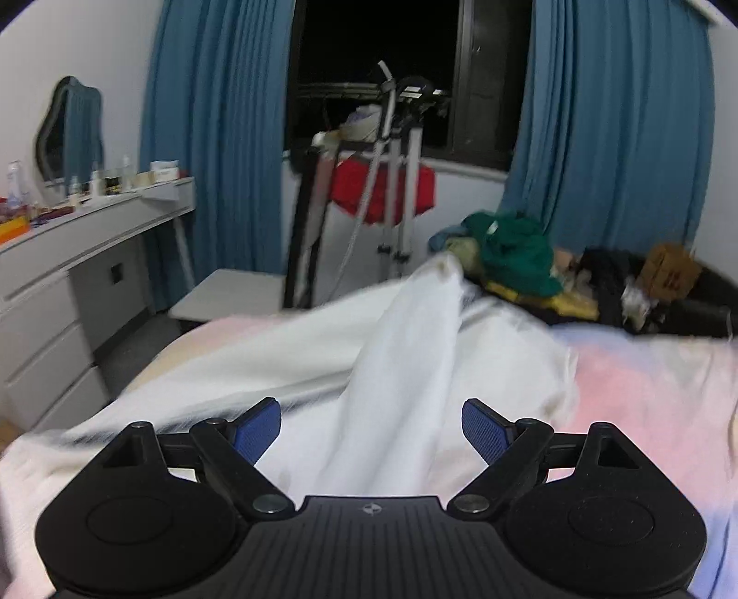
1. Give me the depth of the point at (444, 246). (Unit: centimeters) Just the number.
152.3
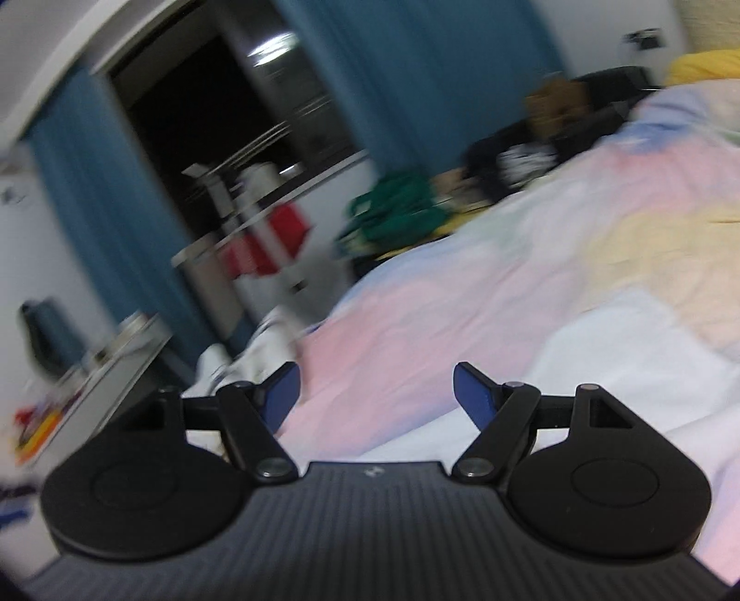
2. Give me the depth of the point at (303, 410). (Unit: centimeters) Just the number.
46.0
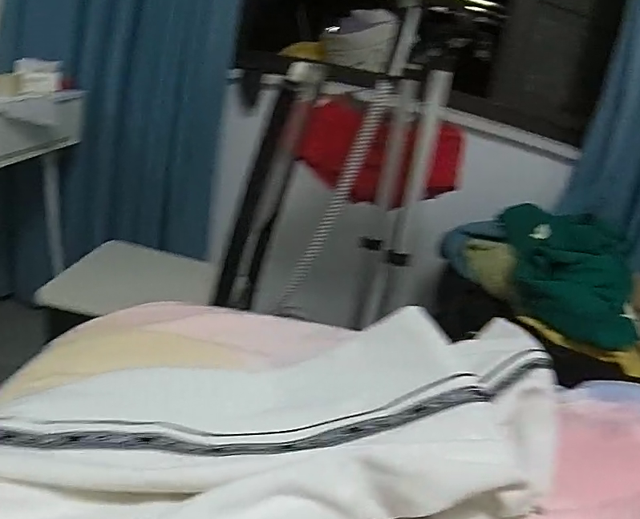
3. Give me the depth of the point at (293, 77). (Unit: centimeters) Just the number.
113.6
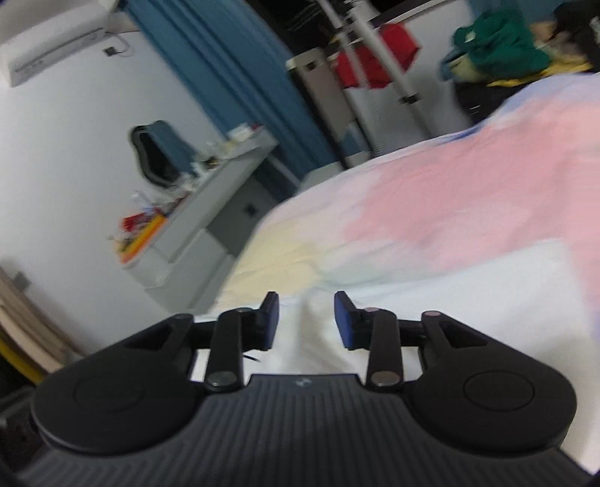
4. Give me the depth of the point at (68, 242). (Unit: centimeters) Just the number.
121.8
